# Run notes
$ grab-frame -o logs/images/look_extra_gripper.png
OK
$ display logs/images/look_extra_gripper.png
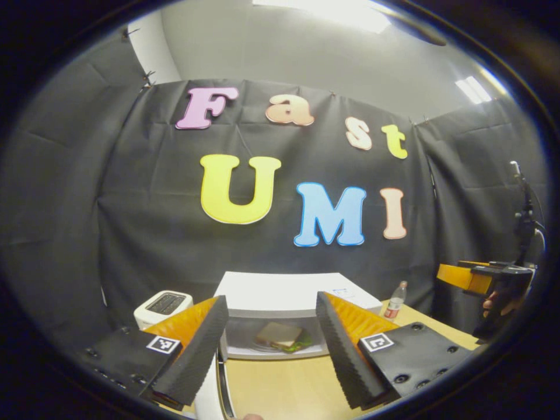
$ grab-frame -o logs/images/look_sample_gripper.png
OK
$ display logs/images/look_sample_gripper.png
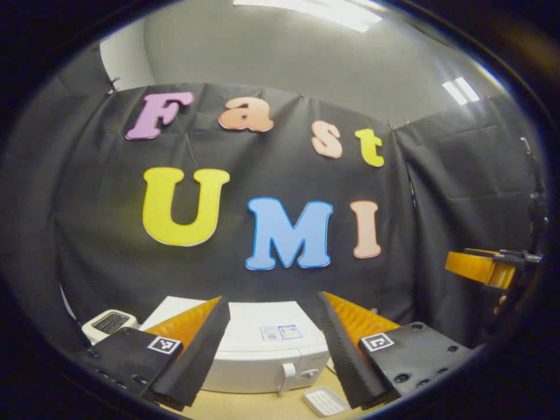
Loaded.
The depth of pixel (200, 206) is 0.646 meters.
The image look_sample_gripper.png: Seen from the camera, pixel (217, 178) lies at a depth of 0.687 meters.
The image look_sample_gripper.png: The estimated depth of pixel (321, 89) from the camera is 0.874 meters.
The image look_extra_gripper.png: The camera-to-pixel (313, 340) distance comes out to 0.453 meters.
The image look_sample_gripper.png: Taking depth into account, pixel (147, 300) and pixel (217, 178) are 0.618 meters apart.
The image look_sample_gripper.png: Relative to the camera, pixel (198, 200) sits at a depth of 0.650 meters.
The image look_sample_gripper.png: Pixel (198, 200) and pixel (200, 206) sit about 0.025 meters from each other.
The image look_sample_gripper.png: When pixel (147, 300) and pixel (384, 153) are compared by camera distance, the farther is pixel (384, 153).
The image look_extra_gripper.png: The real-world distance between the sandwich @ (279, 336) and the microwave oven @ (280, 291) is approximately 0.192 meters.
